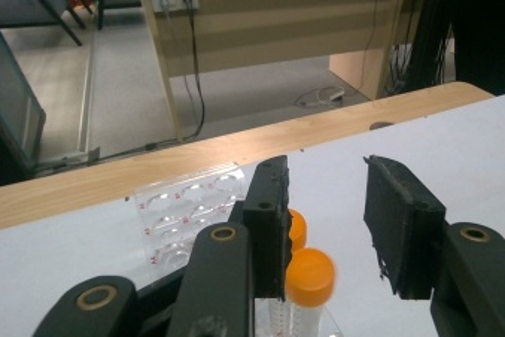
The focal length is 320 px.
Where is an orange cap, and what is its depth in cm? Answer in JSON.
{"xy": [309, 287], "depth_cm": 11.9}
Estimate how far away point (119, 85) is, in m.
2.10
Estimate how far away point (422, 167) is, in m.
0.37
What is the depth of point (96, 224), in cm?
29.9
